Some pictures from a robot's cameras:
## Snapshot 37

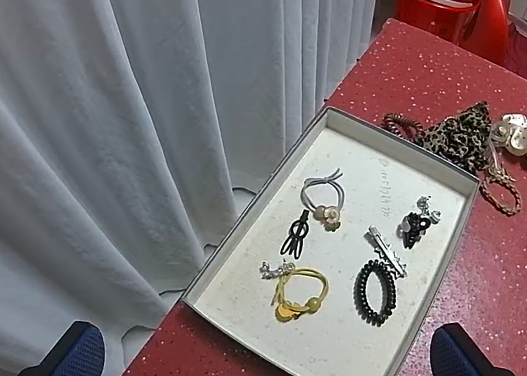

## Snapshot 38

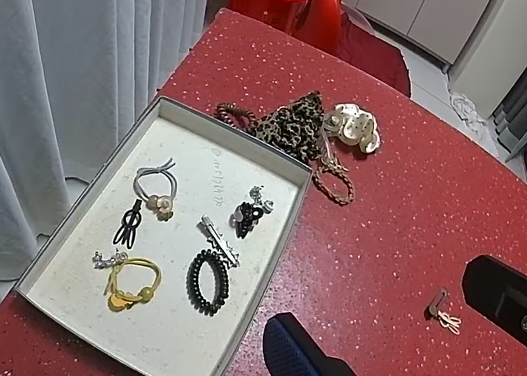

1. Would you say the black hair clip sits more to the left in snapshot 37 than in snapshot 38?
No.
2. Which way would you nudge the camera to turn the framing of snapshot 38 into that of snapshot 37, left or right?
Left.
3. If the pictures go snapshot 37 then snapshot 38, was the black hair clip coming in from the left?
No.
